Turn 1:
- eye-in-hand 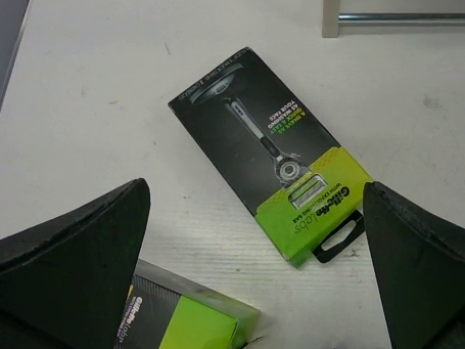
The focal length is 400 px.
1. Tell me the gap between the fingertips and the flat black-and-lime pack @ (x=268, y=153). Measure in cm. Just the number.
20.2
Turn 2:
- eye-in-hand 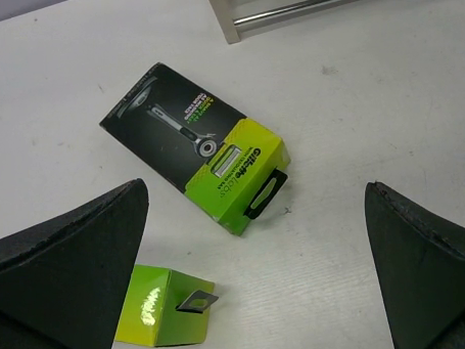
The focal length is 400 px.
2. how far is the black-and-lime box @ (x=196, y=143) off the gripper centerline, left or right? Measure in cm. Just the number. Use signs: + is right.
-7.0
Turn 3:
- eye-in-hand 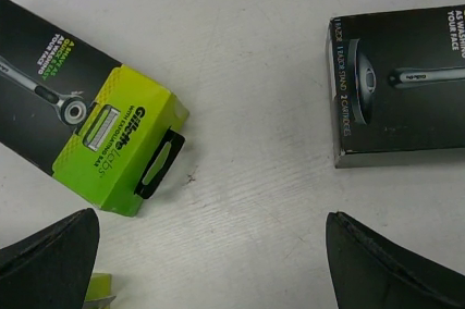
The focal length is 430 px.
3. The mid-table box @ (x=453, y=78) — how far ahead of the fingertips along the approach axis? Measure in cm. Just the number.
13.6
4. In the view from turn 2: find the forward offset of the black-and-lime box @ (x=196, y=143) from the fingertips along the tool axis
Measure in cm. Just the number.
16.7
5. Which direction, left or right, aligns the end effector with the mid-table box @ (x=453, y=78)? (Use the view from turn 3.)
right
